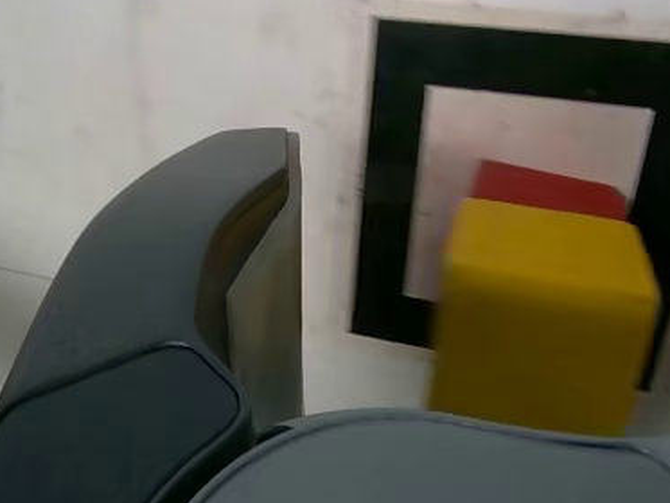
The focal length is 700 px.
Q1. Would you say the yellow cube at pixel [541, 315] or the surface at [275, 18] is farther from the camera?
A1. That would be the surface at [275, 18].

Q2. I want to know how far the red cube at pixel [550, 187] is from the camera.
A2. I'd estimate 20.1 cm.

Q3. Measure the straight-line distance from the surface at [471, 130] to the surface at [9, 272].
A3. It comes to 19.1 cm.

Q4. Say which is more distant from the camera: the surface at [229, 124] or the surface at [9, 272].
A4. The surface at [9, 272] is more distant.

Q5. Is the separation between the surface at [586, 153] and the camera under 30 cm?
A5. yes

